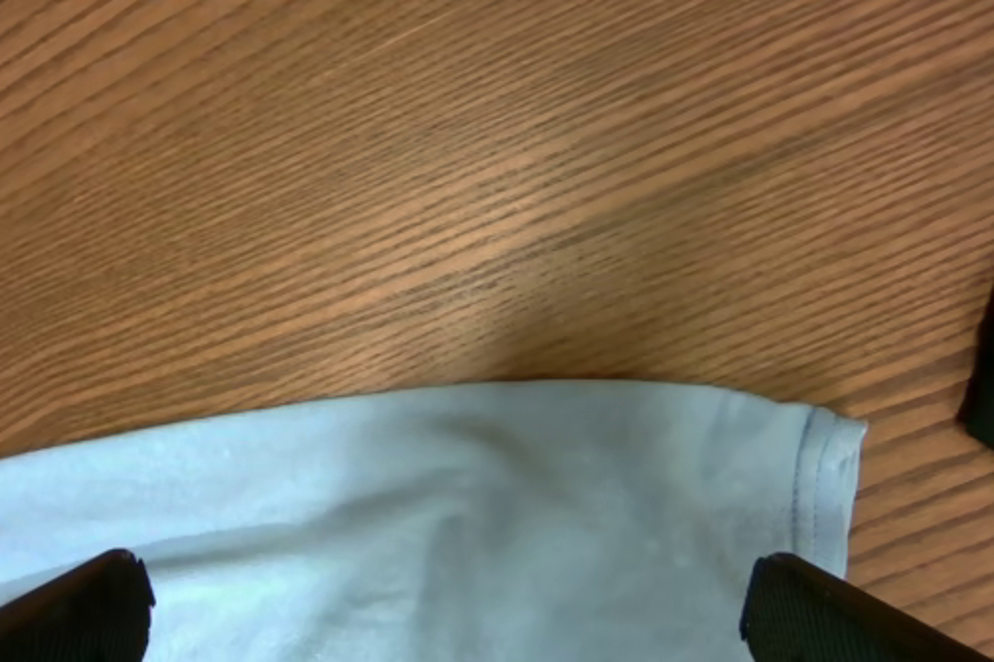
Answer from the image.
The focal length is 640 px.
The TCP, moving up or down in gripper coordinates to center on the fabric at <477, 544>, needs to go 0.084 m down.
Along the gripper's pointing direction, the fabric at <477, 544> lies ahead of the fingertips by 0.105 m.
